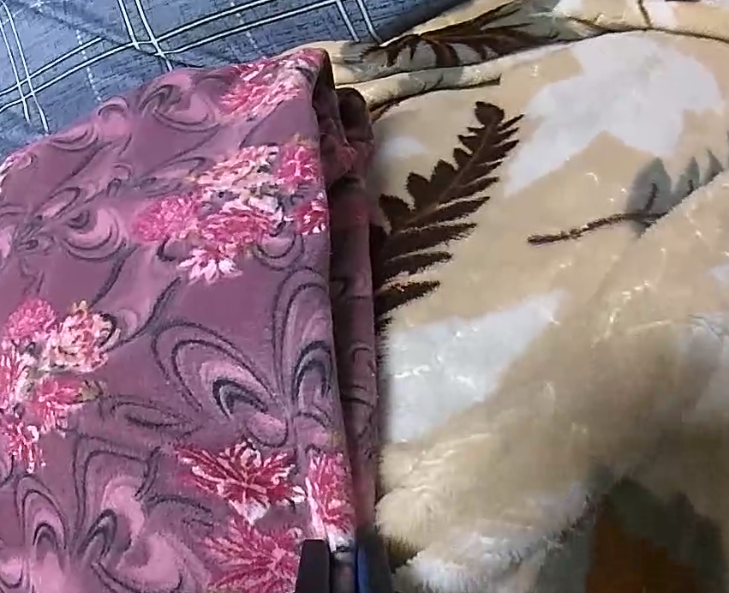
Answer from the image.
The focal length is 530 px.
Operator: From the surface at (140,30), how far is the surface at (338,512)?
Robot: 38.6 cm
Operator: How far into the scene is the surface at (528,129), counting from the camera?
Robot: 21.4 cm
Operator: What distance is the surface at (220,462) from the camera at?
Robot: 11.3 cm
